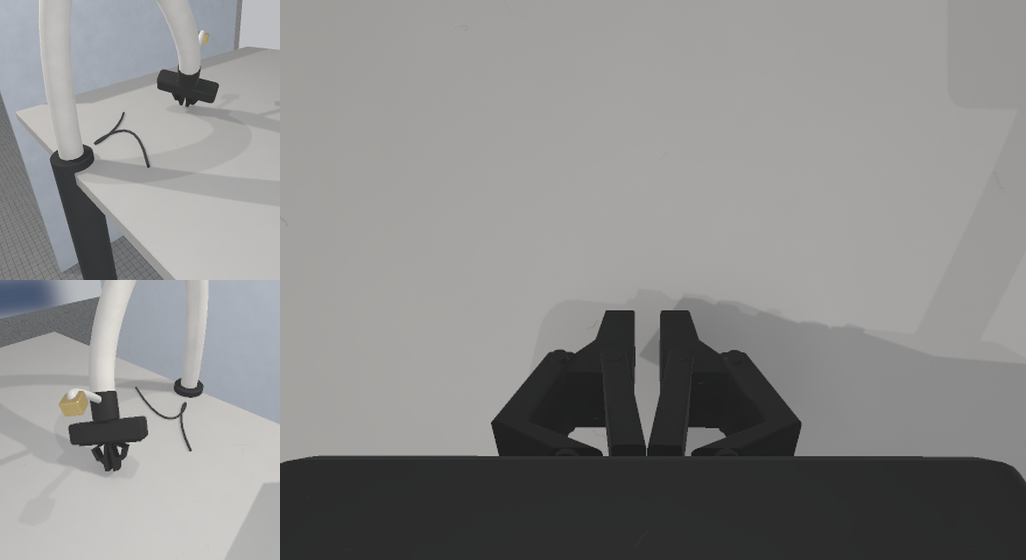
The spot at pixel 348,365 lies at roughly 8.1 inches from the camera.
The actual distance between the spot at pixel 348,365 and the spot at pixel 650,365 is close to 5.0 inches.
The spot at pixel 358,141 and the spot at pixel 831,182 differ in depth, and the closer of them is the spot at pixel 831,182.
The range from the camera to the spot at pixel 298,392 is 8.3 inches.
